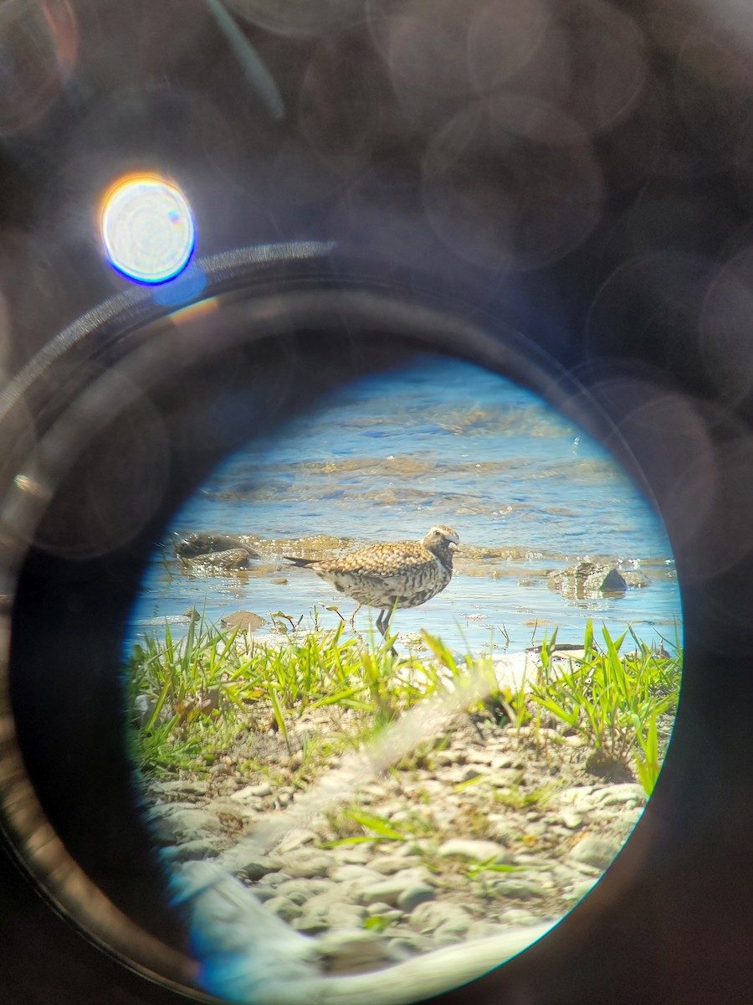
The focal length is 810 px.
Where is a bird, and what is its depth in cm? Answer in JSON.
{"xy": [390, 572], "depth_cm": 106.1}
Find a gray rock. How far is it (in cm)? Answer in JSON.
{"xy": [352, 950], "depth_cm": 103.0}
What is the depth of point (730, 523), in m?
0.930
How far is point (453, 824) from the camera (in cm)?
104.1
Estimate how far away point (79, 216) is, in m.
1.023
